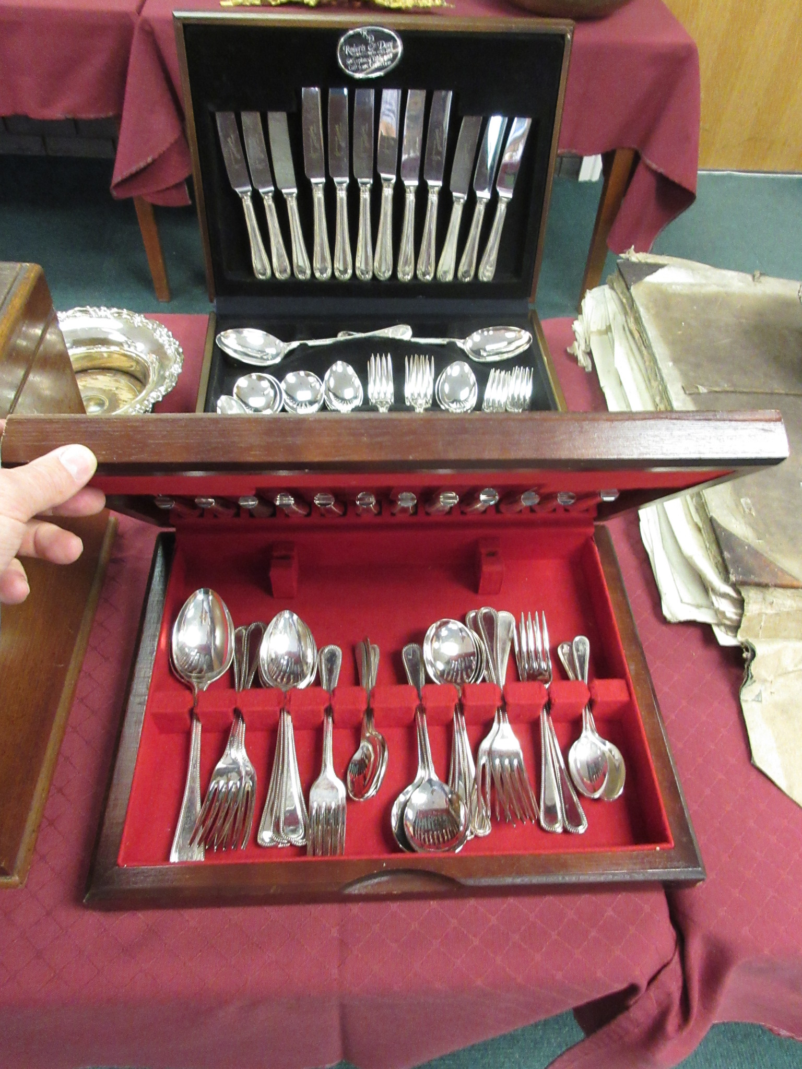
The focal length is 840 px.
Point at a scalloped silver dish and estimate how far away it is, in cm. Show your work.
Position in the image: (120, 359)
Edges: (59, 313), (167, 393)
Size in the image = sqrt((167 - 59)^2 + (393 - 313)^2) = 134 px
Actual size: about 15.0 cm
Distance = focal length * actual size / size in the image = 840 * 15.0 / 134 = 94.0 cm
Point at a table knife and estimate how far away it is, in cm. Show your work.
Position in the image: (316, 176)
Edges: (307, 86), (322, 281)
Size in the image = sqrt((322 - 307)^2 + (281 - 86)^2) = 196 px
Actual size: about 22.3 cm
Distance = focal length * actual size / size in the image = 840 * 22.3 / 196 = 95.6 cm
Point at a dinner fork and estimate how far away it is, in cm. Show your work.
Position in the image: (233, 767)
Edges: (220, 848), (252, 624)
Size in the image = sqrt((252 - 220)^2 + (848 - 624)^2) = 226 px
Actual size: about 18.7 cm
Distance = focal length * actual size / size in the image = 840 * 18.7 / 226 = 69.5 cm
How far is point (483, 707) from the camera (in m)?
0.724
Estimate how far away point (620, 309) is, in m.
1.047
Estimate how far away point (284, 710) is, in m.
0.714
